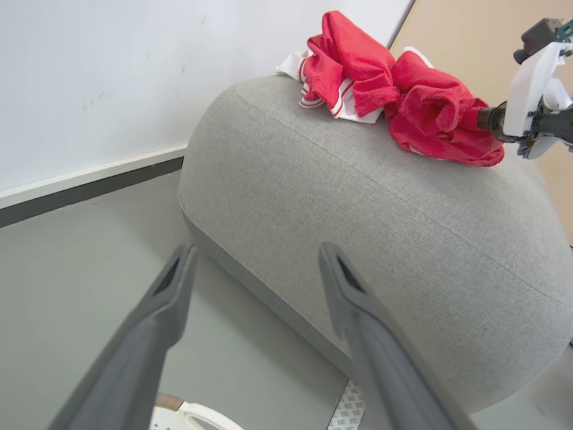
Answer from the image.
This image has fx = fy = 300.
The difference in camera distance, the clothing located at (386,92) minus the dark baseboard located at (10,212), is -6.1 cm.
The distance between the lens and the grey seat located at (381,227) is 36.3 cm.
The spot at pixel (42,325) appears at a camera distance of 38.4 cm.
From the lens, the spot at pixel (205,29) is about 60.7 cm away.
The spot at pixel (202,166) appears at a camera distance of 45.6 cm.
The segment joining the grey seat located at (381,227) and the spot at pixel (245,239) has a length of 19.3 cm.
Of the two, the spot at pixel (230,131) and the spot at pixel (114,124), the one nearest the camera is the spot at pixel (230,131).
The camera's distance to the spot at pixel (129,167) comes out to 63.7 cm.
